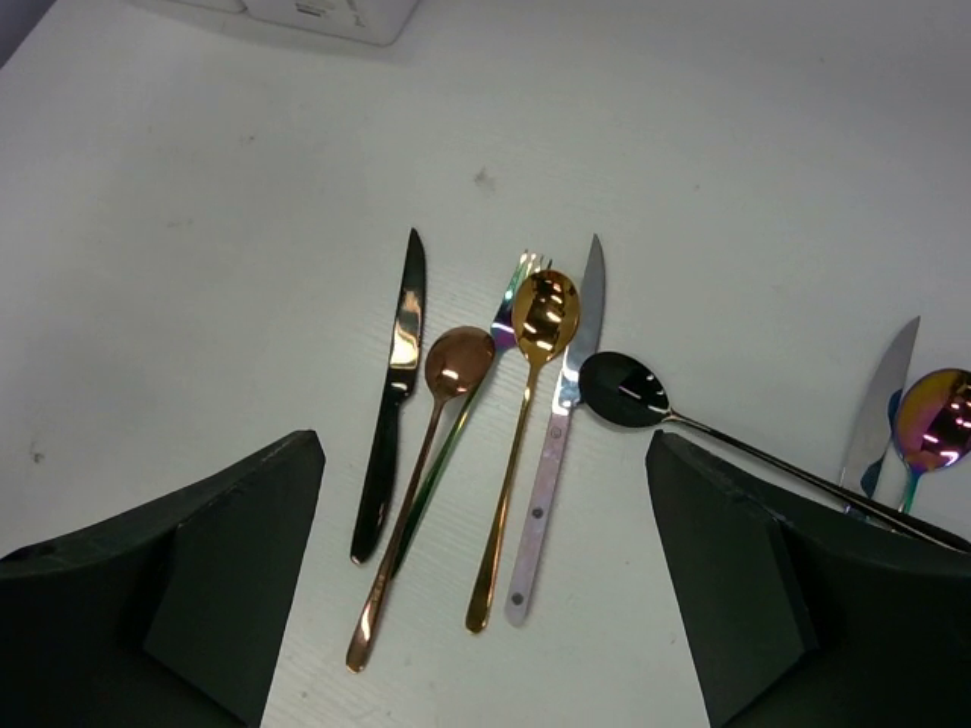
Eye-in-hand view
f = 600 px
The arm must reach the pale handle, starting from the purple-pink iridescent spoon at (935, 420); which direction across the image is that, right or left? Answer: Left
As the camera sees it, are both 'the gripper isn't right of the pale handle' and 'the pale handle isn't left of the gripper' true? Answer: Yes
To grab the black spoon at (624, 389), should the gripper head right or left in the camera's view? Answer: Right
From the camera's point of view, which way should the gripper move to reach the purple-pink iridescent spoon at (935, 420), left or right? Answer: Right
